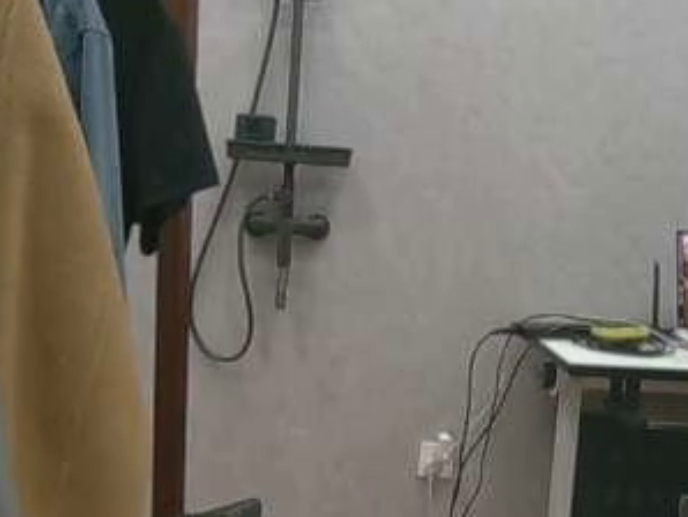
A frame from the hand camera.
**Pixel <61, 183> and pixel <289, 213>: distance?
Options: 1.44 m | 3.47 m | 2.24 m**
1.44 m

**Is pixel <42, 483> further away from the camera than pixel <428, 241>?
Options: Yes | No**
No

**What's the distance from my viewpoint to pixel <333, 15>?
Options: 1.04 m | 4.46 m | 2.16 m**
2.16 m

**More than 4 m between the camera and pixel <289, 213>?
Options: No | Yes**
No

**From this vantage point, how far off is pixel <61, 183>?
Options: 1.60 m | 1.05 m | 0.68 m | 0.45 m**
0.68 m

